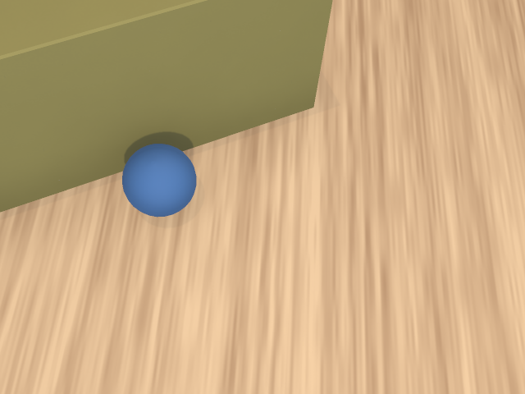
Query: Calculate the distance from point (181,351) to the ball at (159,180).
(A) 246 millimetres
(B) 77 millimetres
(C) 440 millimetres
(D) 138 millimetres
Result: B
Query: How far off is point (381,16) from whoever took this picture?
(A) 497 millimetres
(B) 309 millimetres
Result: B
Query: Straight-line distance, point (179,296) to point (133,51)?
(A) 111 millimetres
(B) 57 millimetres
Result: A
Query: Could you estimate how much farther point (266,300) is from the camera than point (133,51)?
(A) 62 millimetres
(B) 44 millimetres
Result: B
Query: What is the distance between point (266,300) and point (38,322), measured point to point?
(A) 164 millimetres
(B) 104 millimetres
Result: B
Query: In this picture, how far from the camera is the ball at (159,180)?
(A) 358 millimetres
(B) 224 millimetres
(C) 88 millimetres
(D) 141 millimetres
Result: B
